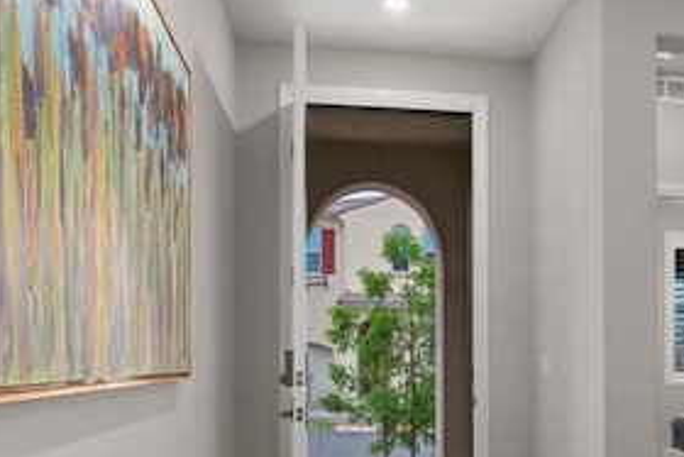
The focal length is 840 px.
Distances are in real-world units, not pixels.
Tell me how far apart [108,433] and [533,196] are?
9.33 ft

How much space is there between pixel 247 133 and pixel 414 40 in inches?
36.7

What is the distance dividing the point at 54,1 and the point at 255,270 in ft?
9.41

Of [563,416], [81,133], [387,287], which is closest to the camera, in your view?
[81,133]

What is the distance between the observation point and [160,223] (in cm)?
234

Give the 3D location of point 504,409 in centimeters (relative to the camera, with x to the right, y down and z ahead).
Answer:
(82, 92, 412)

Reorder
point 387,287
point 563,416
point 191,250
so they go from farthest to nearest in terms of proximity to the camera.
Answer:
point 387,287, point 563,416, point 191,250

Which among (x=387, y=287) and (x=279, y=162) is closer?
(x=279, y=162)

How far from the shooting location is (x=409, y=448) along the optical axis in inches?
257

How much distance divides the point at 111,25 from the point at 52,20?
1.28ft

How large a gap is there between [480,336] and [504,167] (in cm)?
88

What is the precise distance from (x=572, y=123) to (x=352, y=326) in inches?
140

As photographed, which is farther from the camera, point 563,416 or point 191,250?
point 563,416

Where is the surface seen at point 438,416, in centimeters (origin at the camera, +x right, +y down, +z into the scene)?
(67, 131, 573)

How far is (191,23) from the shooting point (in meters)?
3.05

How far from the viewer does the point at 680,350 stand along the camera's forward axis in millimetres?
7347

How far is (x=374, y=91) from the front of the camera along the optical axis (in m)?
4.29

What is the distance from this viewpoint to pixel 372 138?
18.4 ft

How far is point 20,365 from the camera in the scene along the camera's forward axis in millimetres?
1246

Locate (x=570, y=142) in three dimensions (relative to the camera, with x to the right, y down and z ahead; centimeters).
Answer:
(98, -37, 355)

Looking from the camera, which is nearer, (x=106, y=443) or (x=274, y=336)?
(x=106, y=443)

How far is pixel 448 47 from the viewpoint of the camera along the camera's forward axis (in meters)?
4.27

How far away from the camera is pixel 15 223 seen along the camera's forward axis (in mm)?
1250
